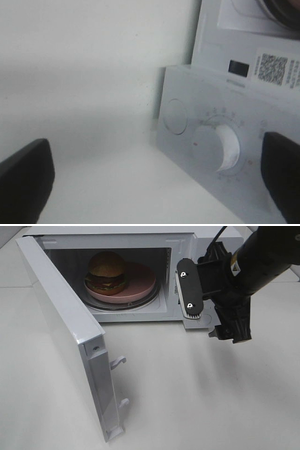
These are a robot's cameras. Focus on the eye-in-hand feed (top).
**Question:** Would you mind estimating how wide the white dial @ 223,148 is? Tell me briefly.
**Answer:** Around 38 mm, I'd say.

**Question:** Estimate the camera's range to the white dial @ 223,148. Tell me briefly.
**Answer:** Estimated at 208 mm.

